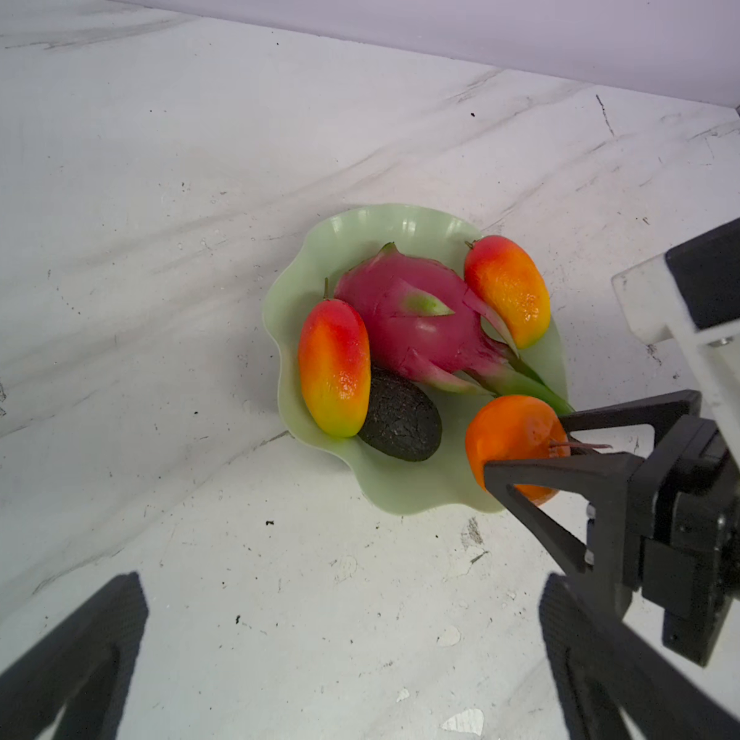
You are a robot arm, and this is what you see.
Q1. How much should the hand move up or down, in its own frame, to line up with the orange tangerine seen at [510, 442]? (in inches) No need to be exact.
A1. 2 down

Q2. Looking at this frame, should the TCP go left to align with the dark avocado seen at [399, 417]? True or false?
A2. False

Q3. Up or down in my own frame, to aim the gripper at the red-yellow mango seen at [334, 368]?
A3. down

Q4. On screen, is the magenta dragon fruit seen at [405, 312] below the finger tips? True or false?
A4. False

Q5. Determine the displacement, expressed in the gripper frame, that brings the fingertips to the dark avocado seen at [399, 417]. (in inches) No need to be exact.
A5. 1 right, 3 down and 7 forward

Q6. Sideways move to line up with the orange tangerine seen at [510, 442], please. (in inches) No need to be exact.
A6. 4 right

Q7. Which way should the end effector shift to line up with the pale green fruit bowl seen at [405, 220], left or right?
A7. right

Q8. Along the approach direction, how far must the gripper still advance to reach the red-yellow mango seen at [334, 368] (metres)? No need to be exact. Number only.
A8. 0.16

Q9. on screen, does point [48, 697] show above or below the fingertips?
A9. Below

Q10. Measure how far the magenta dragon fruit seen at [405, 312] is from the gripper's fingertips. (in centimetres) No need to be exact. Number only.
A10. 20

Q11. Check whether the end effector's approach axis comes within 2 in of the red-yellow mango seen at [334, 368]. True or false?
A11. True

